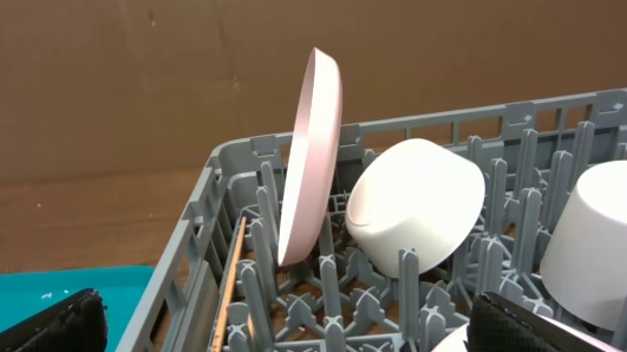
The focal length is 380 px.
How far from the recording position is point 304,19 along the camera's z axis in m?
0.542

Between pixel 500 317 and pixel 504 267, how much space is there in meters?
0.280

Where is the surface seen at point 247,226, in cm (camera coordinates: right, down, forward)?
(-7.6, 5.7, 43.4)

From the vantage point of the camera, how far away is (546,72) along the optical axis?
1.879 ft

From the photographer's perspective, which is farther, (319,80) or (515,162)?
(515,162)

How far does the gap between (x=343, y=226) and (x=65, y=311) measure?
33.9 centimetres

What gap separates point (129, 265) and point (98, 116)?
318mm

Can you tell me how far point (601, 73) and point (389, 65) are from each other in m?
0.301

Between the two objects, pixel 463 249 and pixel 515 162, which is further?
pixel 515 162

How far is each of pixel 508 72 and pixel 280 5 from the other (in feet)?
1.127

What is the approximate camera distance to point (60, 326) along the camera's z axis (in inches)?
2.92

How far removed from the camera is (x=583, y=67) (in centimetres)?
57.0

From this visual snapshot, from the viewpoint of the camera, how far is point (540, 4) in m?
0.534

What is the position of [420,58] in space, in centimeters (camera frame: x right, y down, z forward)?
(15.5, -17.1, 56.6)

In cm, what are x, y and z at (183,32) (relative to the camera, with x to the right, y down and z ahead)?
(-19.3, -21.3, 55.1)

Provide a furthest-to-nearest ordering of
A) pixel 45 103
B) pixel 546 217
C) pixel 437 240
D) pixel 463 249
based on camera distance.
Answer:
pixel 45 103 > pixel 546 217 > pixel 463 249 > pixel 437 240

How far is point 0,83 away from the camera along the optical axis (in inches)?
23.31

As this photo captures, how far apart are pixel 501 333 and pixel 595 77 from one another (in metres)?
0.636

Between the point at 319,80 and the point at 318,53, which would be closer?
the point at 319,80

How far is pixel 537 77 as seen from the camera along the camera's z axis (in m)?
0.576

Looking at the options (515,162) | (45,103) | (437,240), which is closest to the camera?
(437,240)

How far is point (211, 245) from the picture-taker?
34.5cm

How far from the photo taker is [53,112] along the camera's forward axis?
61.3 cm
